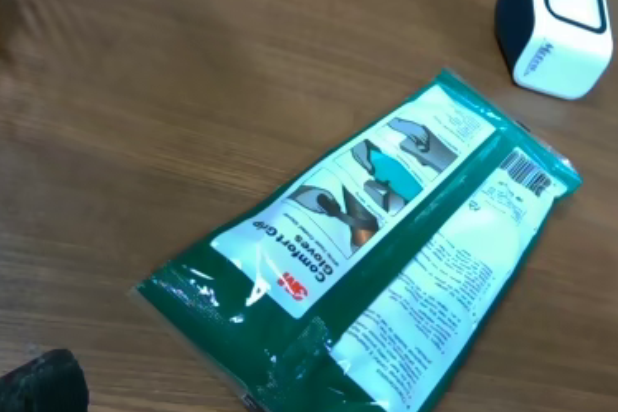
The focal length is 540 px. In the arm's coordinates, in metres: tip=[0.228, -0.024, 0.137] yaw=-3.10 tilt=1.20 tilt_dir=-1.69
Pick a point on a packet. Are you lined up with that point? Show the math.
Packet: at (331, 297)
Where the gripper would land if lowered vertically: below the image
Gap right in the image ~ 0.040 m
Gap up in the image ~ 0.097 m
Image right, in the arm's axes = (cos(yaw), sin(yaw)) = (cos(-3.10), sin(-3.10)) = (-0.999, -0.042)
Image up, in the arm's axes = (-sin(yaw), cos(yaw)) = (0.042, -0.999)
Move = gap right * image right + gap up * image up = 0.040 * (-0.999, -0.042) + 0.097 * (0.042, -0.999) = (-0.036, -0.099) m
New position = tip + move = (0.228, -0.024) + (-0.036, -0.099) = (0.192, -0.123) m
Length of the move = sqrt((-0.036)**2 + (-0.099)**2) = 0.105 m
Lined up (within 0.02 m)? 0.105 >= 0.02, so no
